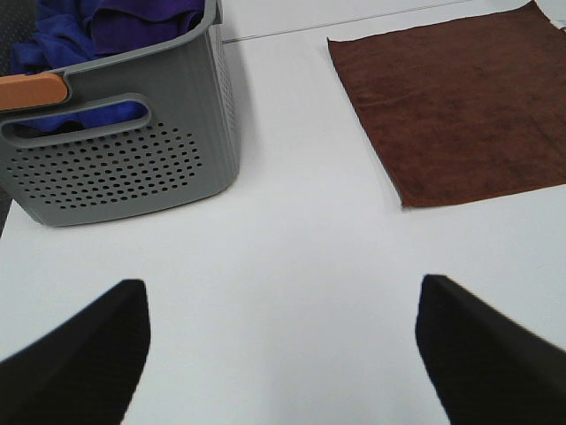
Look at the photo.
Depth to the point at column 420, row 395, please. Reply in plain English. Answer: The point at column 420, row 395 appears at a camera distance of 33.4 centimeters.
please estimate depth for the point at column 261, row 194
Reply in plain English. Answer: The distance from the camera to the point at column 261, row 194 comes out to 48.0 centimeters.
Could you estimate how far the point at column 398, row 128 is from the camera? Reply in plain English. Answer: The camera sees the point at column 398, row 128 at a depth of 52.2 centimeters.
